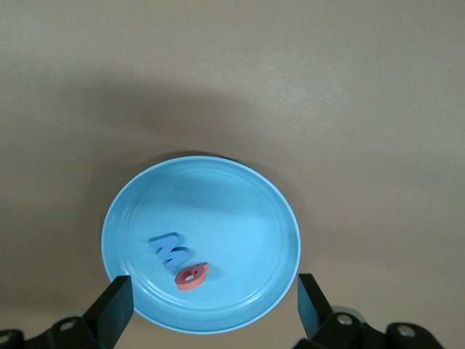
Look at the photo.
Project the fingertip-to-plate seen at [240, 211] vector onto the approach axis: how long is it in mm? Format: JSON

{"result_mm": 126}

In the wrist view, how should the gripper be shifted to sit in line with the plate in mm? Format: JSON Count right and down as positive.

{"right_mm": 18, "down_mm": -9}

